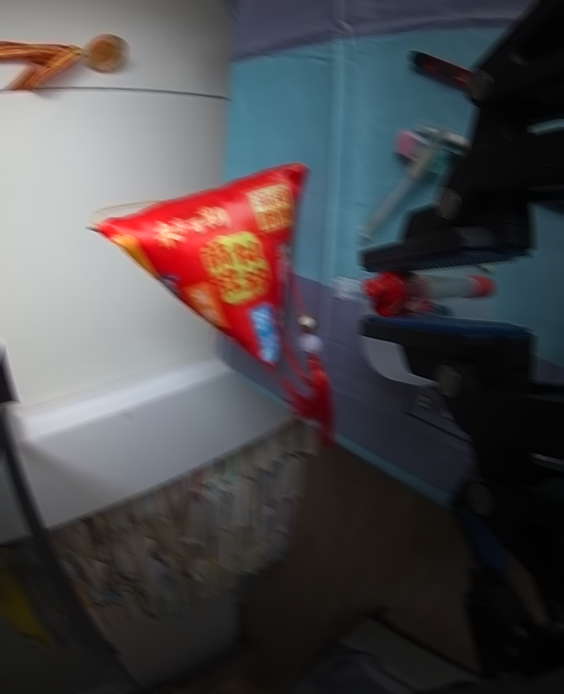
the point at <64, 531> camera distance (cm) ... 75.1
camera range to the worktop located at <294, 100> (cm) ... 35.2
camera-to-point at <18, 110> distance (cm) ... 38.7
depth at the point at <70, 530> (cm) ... 75.3
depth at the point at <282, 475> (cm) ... 131.4
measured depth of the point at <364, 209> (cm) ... 33.8
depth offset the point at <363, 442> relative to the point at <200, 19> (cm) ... -8.2
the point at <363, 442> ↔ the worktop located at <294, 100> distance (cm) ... 37.9
